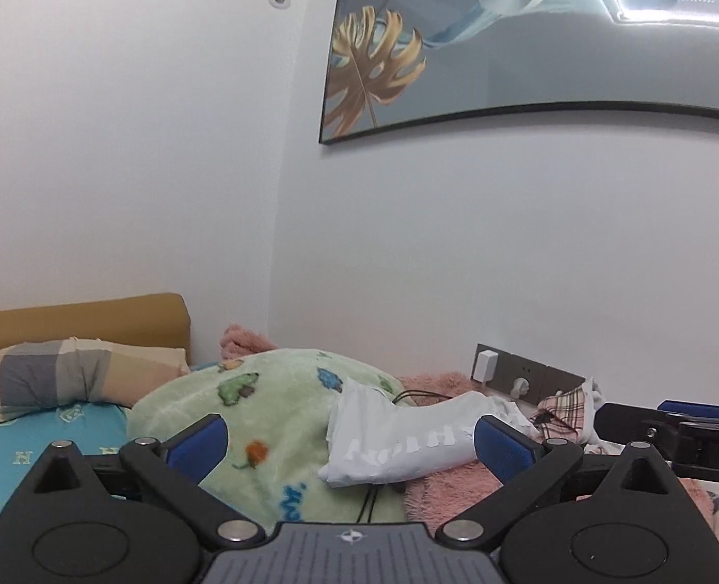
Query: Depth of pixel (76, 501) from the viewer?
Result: 5.2 centimeters.
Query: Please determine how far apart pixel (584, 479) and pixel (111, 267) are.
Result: 138.6 centimeters.
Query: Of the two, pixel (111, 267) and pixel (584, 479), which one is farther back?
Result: Pixel (111, 267).
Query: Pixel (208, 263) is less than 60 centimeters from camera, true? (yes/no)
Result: No.
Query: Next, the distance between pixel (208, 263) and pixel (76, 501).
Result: 138.3 centimeters.
